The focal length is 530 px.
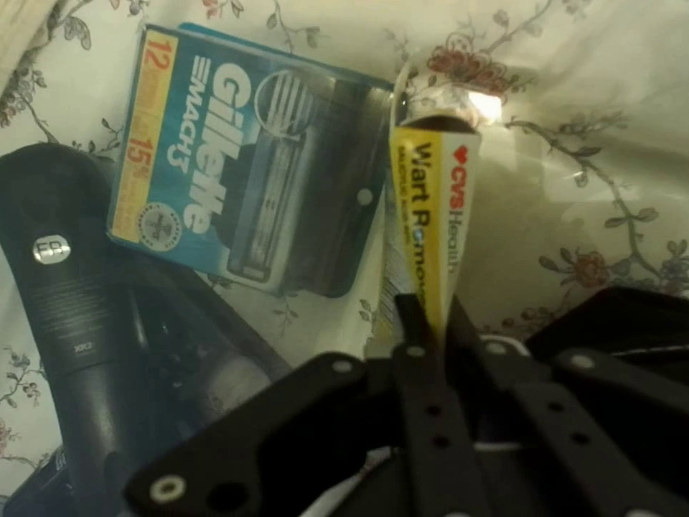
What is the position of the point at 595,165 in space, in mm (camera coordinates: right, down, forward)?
(100, -37, 212)

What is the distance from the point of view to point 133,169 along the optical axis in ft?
0.72

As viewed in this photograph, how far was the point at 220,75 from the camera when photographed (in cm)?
20.5

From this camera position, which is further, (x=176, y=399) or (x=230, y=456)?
(x=176, y=399)

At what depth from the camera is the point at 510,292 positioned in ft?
0.76

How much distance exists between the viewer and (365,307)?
25.3 cm

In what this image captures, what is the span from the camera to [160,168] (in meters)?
0.22

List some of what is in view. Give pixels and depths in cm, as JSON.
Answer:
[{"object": "teal Gillette pack", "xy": [198, 151], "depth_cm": 21.2}, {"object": "yellow sachet", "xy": [435, 208], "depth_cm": 14.5}]

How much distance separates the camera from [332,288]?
0.25m

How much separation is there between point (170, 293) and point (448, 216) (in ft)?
0.54

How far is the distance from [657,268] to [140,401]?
23.3 cm

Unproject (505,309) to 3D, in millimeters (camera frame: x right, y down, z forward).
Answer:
(71, 22, 234)

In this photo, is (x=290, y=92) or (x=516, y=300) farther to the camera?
(x=516, y=300)

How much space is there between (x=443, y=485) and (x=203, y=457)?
0.04 meters

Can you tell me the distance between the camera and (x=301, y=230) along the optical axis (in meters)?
0.22

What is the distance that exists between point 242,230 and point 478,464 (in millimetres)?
156

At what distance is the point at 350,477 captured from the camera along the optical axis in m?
0.12

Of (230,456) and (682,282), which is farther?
(682,282)
